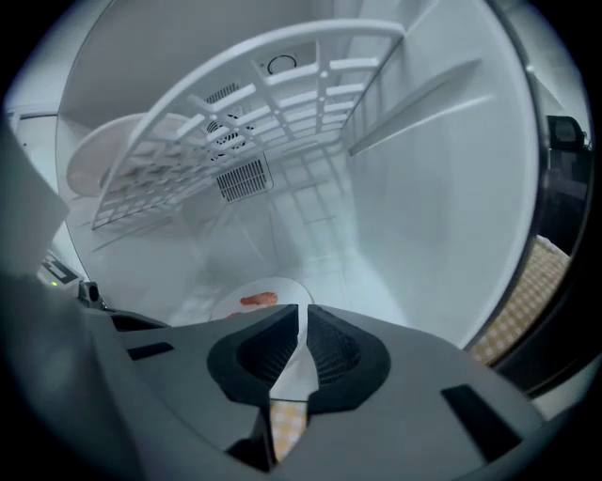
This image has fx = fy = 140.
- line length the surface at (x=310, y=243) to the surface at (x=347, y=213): 82 mm
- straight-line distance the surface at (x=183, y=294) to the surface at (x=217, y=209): 189 mm
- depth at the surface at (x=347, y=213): 225 mm
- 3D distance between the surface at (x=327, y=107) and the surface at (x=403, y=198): 106 mm
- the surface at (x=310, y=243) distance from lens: 252 mm
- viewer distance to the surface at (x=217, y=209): 246 mm
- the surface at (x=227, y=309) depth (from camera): 189 mm
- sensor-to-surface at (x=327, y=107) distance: 105 mm
